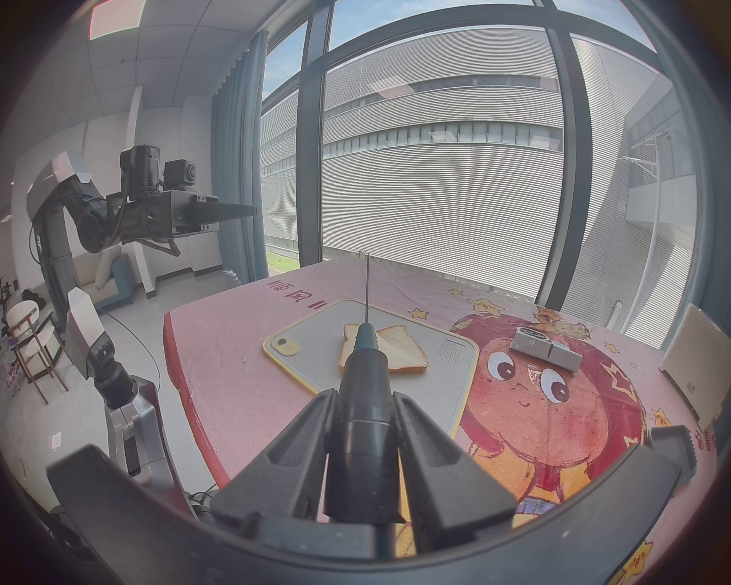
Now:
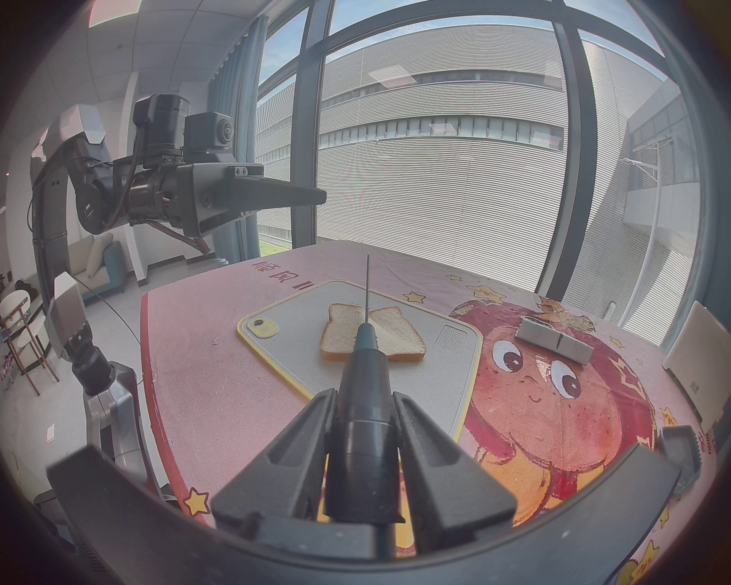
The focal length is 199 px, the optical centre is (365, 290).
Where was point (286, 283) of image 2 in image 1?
[302, 303]
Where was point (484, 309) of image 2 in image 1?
[482, 322]
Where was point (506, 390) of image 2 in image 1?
[498, 396]
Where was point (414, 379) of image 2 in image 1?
[416, 388]
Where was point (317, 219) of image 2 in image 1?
[322, 230]
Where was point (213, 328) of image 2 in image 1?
[240, 347]
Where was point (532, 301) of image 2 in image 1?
[529, 311]
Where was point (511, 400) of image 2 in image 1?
[502, 404]
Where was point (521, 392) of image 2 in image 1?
[512, 398]
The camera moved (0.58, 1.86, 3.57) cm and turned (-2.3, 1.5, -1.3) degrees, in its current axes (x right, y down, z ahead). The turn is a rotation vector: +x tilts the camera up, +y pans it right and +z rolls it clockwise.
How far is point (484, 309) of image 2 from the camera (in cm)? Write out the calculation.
Match in image 1: (482, 322)
Lens distortion: too large to triangulate
Depth by eye ≈ 30.5 cm
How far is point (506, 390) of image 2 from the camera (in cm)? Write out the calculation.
Match in image 1: (498, 396)
Lens distortion: too large to triangulate
Depth by eye ≈ 15.8 cm
